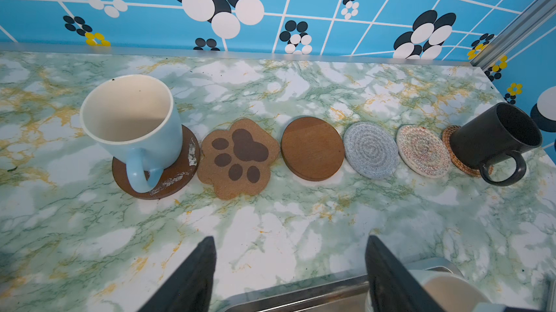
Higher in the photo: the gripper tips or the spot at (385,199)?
The spot at (385,199) is higher in the photo.
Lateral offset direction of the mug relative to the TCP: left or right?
Left, that's it.
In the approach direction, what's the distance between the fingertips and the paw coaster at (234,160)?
8.6 in.
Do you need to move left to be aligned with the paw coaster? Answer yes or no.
Yes
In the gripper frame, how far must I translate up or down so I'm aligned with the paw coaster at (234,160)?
It's 4.5 in down in the gripper's frame.
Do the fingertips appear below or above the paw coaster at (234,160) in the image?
In the image, the fingertips are below the paw coaster at (234,160).
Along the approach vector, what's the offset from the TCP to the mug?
7.5 in forward.
